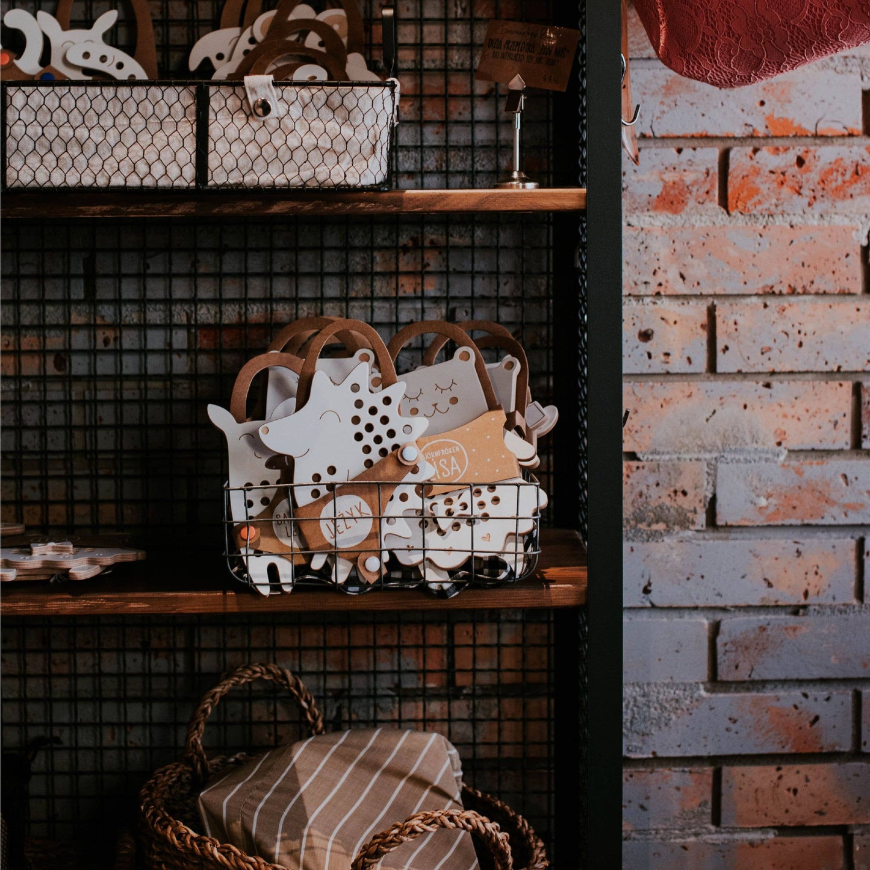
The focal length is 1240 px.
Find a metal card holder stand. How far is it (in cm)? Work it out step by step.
Location: (518, 122)
Endpoints: (516, 75), (517, 189)
Size in the image = √((517 − 516)² + (189 − 75)²) = 114 px
Actual size ≈ 11.5 cm
Depth = focal length × actual size / size in the image = 1240 × 11.5 / 114 = 125.1 cm
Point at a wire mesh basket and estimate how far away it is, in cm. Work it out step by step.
Location: (383, 535)
Endpoints: (226, 540), (537, 532)
Size in the image = √((537 − 226)² + (540 − 532)²) = 311 px
Actual size ≈ 29.5 cm
Depth = focal length × actual size / size in the image = 1240 × 29.5 / 311 = 117.6 cm
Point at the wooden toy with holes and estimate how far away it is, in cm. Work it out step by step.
Location: (341, 420)
Endpoints: (294, 496), (385, 347)
Size in the image = √((385 − 294)² + (496 − 347)²) = 175 px
Actual size ≈ 16.5 cm
Depth = focal length × actual size / size in the image = 1240 × 16.5 / 175 = 116.9 cm
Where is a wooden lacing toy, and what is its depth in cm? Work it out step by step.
Location: (348, 458)
Endpoints: (345, 578), (348, 320)
Size in the image = √((348 − 345)² + (578 − 320)²) = 258 px
Actual size ≈ 24.3 cm
Depth = focal length × actual size / size in the image = 1240 × 24.3 / 258 = 116.8 cm
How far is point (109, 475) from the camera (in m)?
1.444
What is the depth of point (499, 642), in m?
1.470
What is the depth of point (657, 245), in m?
1.434
